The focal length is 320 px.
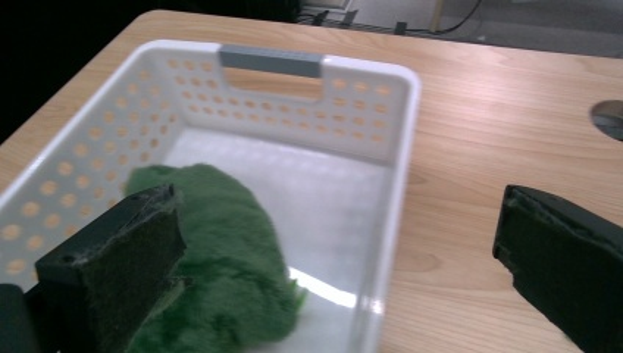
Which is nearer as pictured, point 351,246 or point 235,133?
point 351,246

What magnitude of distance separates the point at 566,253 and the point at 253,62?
213 mm

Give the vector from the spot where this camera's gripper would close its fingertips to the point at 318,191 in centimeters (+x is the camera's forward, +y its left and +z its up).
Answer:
(13.8, 0.3, -0.6)

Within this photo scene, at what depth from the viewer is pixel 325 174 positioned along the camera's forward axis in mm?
259

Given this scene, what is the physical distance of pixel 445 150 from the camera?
0.853 feet

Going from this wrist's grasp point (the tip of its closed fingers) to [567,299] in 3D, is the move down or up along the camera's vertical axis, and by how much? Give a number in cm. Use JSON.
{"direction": "down", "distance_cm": 2.0}

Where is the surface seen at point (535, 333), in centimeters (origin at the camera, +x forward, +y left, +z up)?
(18.4, -13.0, -9.1)

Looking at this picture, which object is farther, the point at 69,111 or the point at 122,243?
the point at 69,111

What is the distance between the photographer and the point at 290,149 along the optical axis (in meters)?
0.277

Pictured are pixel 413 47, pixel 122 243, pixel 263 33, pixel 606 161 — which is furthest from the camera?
pixel 263 33

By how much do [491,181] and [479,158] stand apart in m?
0.022

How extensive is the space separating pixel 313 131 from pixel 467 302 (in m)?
0.163

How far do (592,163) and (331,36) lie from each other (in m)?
0.271

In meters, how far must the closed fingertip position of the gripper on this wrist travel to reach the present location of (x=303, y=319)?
0.123

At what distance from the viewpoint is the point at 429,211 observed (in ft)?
0.763

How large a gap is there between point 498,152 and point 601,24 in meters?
1.171

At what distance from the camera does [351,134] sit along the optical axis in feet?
0.827

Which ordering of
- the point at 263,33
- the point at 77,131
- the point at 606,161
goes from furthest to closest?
the point at 263,33, the point at 606,161, the point at 77,131

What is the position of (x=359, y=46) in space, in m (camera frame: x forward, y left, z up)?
(0.347, -0.053, 0.141)

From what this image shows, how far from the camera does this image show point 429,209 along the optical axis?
23.3 cm

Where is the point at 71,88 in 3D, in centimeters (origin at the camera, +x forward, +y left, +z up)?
(36.0, 27.3, 9.9)

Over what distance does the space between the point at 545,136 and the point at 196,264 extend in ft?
0.926

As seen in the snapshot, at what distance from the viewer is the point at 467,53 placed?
0.323 metres

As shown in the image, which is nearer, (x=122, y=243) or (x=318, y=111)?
(x=122, y=243)

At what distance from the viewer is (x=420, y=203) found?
237 millimetres

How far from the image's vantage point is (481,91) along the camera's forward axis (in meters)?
0.292

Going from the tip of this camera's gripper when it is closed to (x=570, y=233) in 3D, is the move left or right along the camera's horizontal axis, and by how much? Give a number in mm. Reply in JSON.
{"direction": "right", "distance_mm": 44}
